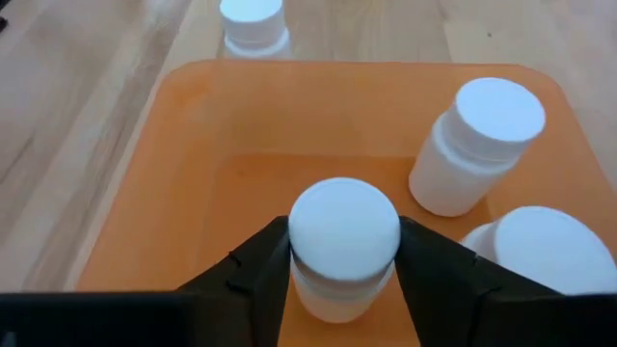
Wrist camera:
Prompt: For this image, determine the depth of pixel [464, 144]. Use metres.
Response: Estimated at 0.132 metres.

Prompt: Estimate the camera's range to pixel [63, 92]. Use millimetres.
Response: The depth is 244 millimetres.

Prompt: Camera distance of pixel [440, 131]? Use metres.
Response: Around 0.142 metres.

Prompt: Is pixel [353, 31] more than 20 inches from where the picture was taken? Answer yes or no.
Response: no

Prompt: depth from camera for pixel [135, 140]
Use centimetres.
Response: 21.7 centimetres from the camera.

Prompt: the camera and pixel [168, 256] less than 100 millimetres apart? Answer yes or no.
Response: no

